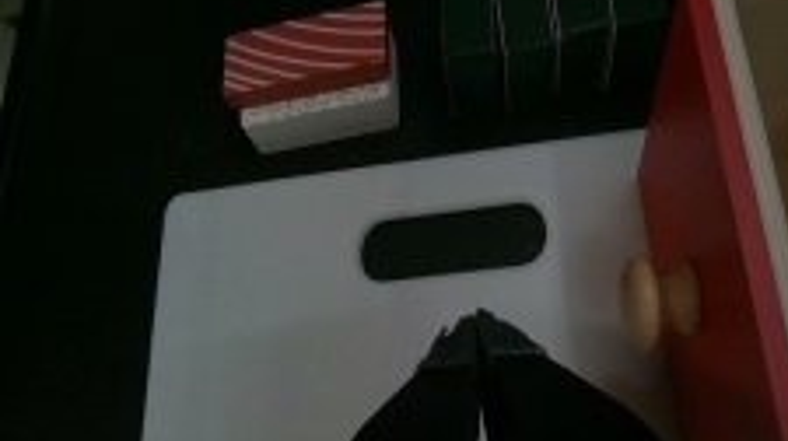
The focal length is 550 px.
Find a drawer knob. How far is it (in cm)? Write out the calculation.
Pixel: (656, 292)
Edge pixels: (625, 304), (698, 304)
Apparent size = 698 - 625 = 73 px
Real size: about 2.3 cm
Distance = focal length * real size / apparent size = 550 * 2.3 / 73 = 17.3 cm
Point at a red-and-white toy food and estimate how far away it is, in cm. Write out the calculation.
Pixel: (316, 78)
Edge pixels: (225, 101), (392, 62)
Apparent size = sqrt((392 - 225)^2 + (101 - 62)^2) = 171 px
Real size: about 8.2 cm
Distance = focal length * real size / apparent size = 550 * 8.2 / 171 = 26.4 cm
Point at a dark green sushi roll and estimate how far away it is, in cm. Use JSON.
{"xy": [555, 15], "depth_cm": 24.3}
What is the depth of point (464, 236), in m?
0.26
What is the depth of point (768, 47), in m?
0.18
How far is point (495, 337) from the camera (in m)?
0.12
